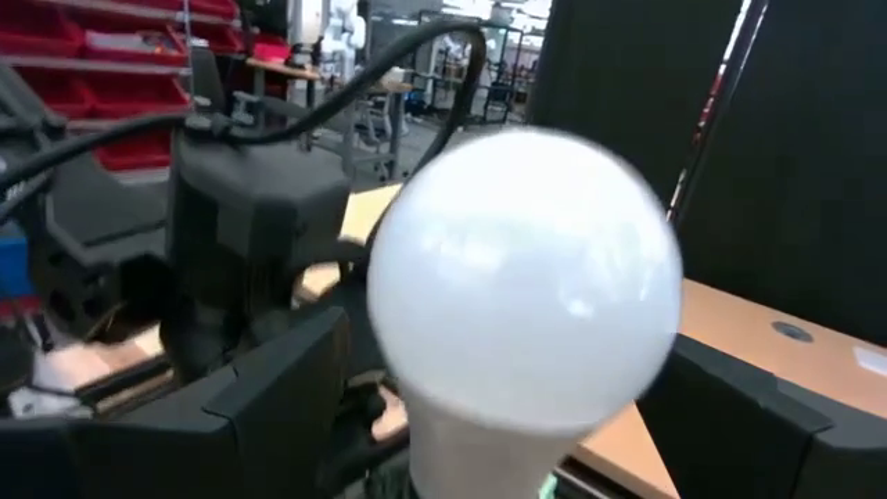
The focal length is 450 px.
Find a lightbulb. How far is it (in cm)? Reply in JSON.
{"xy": [524, 277], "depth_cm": 6.7}
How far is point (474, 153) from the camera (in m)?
0.077
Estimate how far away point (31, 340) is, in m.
0.436
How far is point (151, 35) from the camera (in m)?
2.743
